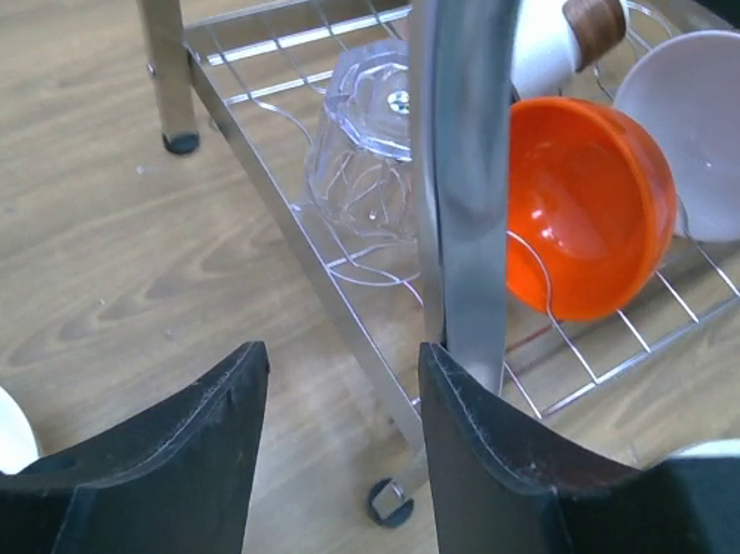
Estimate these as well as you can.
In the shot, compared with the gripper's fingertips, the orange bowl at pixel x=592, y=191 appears higher.
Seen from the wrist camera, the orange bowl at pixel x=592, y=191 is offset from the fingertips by 11.8 centimetres to the right.
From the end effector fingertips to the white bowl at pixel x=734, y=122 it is 27.8 centimetres.
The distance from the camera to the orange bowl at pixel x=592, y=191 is 28.6 centimetres.
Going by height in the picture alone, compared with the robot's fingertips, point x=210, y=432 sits lower.
